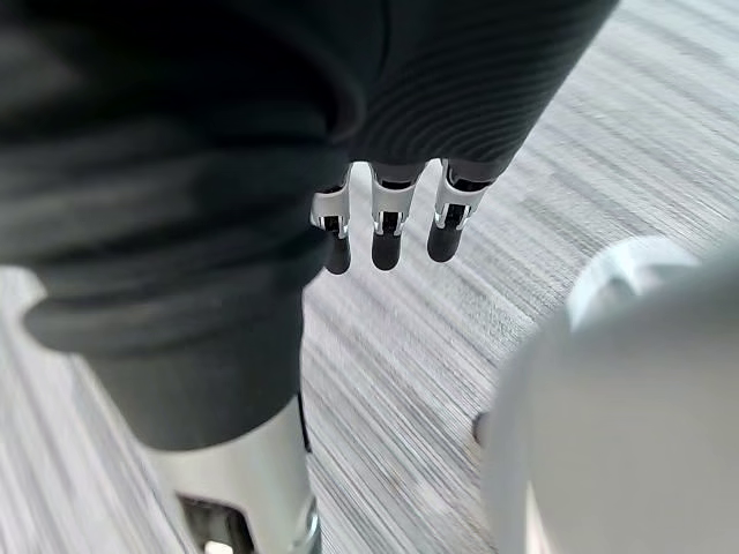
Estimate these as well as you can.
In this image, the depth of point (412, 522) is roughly 49.0 centimetres.
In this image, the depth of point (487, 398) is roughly 50.4 centimetres.
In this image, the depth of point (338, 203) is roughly 14.3 centimetres.
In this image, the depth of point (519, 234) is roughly 54.9 centimetres.
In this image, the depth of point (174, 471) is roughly 6.0 centimetres.
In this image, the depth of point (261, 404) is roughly 6.1 centimetres.
